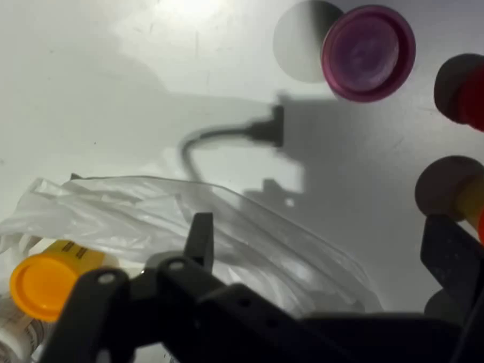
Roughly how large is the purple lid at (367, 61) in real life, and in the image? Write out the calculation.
Physical size ≈ 5.1 cm
Opposite edges: (360, 101), (377, 5)
Apparent size = √((377 - 360)² + (101 - 5)²) = 97 px
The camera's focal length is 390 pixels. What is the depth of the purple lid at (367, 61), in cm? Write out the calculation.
Distance from the camera = focal length × physical size / apparent size = 390 × 5.1 / 97 = 20.5 cm
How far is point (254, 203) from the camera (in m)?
0.301
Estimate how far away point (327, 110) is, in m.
0.280
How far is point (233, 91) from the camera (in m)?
0.278
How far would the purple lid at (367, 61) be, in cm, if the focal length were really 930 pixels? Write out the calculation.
Distance from the camera = focal length × physical size / apparent size = 930 × 5.1 / 97 = 48.9 cm
